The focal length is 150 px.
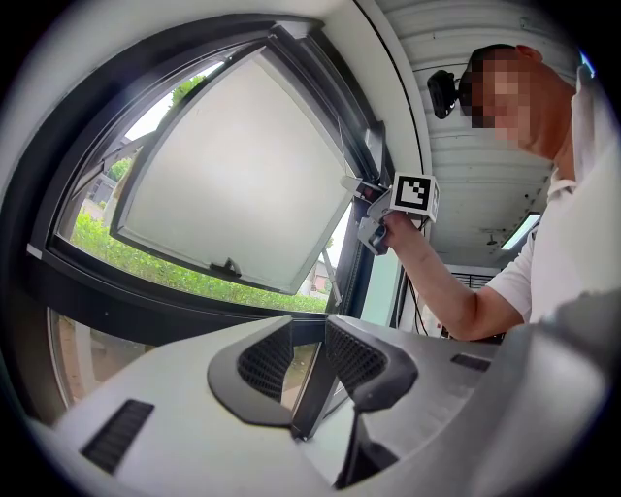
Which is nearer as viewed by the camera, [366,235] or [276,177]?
[366,235]

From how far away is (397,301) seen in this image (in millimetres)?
1822

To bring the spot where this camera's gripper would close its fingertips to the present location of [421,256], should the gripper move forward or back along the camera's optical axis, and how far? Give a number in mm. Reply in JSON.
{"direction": "forward", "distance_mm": 115}

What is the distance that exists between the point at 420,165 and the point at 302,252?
1.560 m

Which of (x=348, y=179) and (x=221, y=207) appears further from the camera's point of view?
(x=221, y=207)

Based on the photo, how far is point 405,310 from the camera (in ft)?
7.826

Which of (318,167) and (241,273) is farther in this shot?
(318,167)

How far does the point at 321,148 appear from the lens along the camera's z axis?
1.987 feet

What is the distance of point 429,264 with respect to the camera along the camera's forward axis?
218 mm

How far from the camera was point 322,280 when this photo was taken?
750 mm

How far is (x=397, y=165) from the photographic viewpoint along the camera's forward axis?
4.348 feet

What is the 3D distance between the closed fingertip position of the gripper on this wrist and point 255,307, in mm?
220

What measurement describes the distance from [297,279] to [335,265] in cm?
21.4

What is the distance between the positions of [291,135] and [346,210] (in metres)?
0.468

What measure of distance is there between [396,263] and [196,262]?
2057mm

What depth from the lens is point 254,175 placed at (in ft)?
1.573

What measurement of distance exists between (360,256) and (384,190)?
44.2cm

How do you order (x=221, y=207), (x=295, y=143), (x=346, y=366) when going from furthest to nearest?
1. (x=295, y=143)
2. (x=221, y=207)
3. (x=346, y=366)

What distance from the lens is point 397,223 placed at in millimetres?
236

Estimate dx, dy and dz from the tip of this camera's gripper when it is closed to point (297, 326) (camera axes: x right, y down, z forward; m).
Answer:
(-0.039, 0.157, 0.246)

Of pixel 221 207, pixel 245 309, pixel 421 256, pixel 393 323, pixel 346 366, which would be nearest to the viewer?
pixel 346 366

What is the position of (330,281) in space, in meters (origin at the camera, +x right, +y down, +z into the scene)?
(0.105, 0.169, 0.706)

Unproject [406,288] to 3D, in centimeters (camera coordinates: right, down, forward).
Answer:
(192.3, 83.6, 253.8)

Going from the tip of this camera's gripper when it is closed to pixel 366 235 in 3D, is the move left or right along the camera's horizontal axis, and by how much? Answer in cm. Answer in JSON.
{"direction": "right", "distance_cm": 10.2}

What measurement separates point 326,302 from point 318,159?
2.248ft

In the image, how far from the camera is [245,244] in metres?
0.543

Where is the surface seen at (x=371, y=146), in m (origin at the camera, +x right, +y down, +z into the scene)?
(0.459, -0.746, 0.911)
